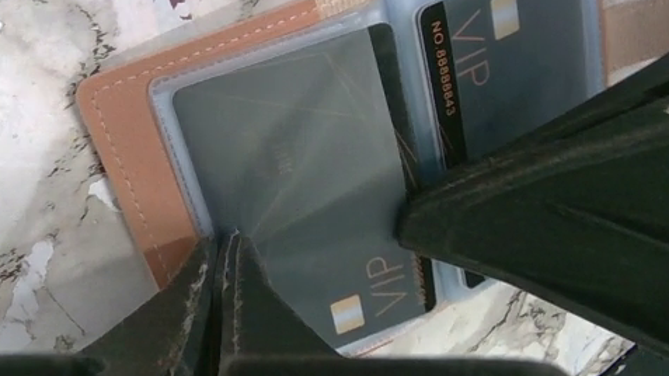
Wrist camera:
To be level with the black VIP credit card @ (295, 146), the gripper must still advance 2.0 cm.
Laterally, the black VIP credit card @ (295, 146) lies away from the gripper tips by 1.7 cm right.
